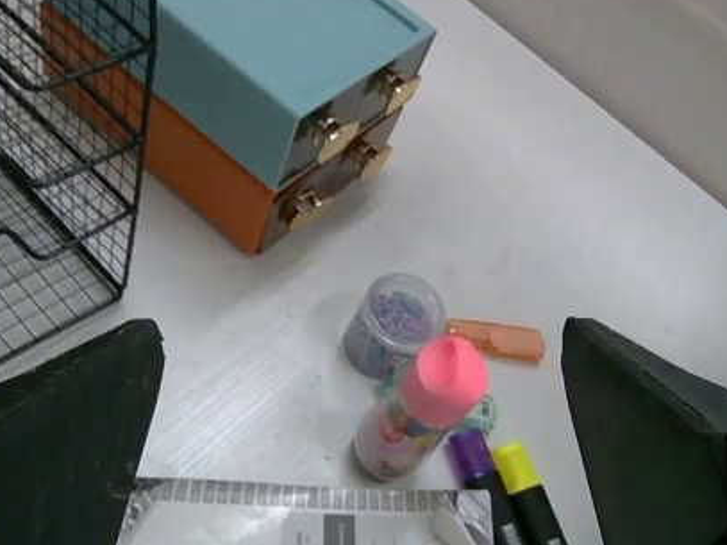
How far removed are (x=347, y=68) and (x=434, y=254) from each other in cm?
19.0

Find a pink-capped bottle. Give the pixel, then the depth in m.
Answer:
(433,397), 0.372 m

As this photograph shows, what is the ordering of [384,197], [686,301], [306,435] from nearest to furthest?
1. [306,435]
2. [384,197]
3. [686,301]

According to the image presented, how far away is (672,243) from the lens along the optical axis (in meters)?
0.693

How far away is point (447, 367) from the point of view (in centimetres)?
36.9

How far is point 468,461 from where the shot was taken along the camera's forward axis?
0.474 m

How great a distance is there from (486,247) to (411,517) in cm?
26.1

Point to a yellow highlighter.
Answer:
[540, 520]

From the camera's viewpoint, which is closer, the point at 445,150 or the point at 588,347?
the point at 588,347

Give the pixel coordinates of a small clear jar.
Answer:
[395,324]

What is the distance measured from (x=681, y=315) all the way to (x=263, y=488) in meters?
0.428

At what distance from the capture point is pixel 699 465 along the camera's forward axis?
0.082 meters

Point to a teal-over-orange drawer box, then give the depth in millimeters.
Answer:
[245, 16], 452 millimeters

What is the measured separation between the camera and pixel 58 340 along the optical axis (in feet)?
1.464

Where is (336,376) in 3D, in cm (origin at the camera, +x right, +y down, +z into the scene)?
(-1.8, 7.2, 49.4)

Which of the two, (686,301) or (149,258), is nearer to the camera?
(149,258)

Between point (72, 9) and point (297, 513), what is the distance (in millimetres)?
367

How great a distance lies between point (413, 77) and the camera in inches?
20.32

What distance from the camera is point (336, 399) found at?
48.4 centimetres

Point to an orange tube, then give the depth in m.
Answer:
[502, 336], 0.544 m

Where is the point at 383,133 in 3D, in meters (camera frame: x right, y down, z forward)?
(0.016, -0.113, 0.564)

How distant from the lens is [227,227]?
1.703 feet
